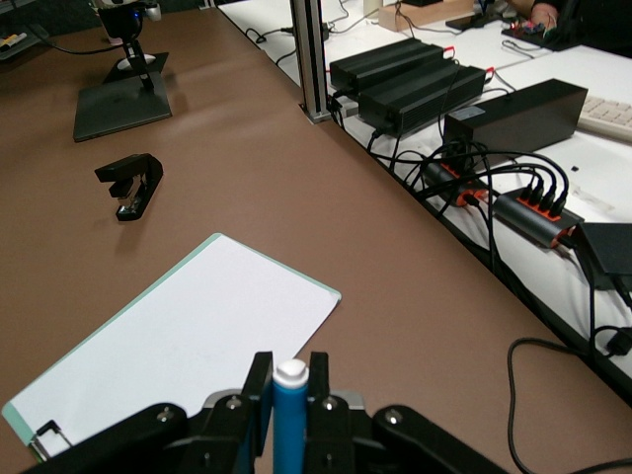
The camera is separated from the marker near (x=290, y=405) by 0.144 m.
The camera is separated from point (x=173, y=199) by 0.626 m.
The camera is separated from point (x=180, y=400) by 0.376 m.
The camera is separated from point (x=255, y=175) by 0.655 m.
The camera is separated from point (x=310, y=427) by 0.107 m.
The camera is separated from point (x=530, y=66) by 0.898 m.
